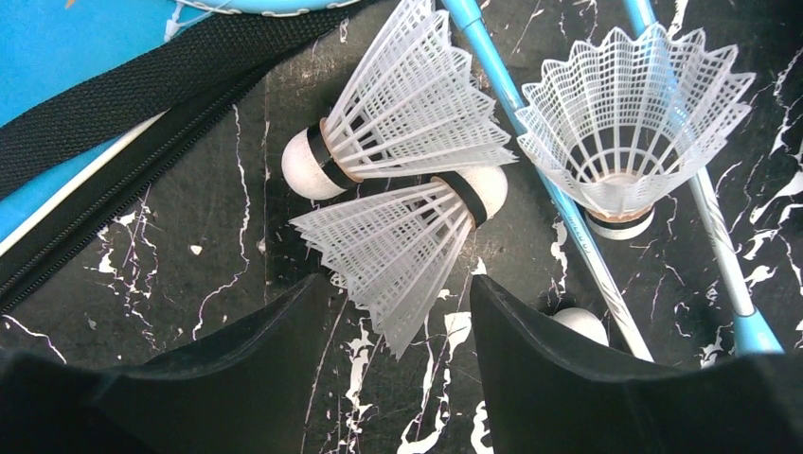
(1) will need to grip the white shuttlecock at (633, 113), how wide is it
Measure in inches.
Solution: 2.5in
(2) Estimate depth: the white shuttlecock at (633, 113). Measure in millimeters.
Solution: 152mm
